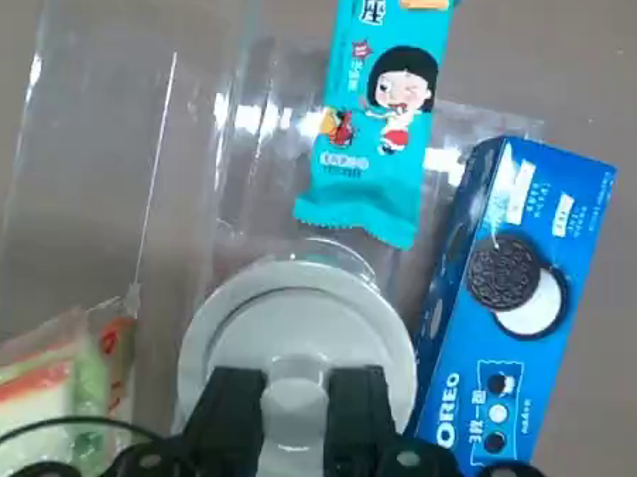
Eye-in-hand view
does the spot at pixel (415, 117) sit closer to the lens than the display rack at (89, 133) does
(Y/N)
Y.

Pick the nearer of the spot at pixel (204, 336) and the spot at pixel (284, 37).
The spot at pixel (204, 336).

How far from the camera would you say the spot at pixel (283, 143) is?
346 millimetres.

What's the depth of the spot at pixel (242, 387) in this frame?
140 millimetres.

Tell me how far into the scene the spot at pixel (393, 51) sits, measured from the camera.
221 millimetres.

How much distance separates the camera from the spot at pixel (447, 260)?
306 millimetres.

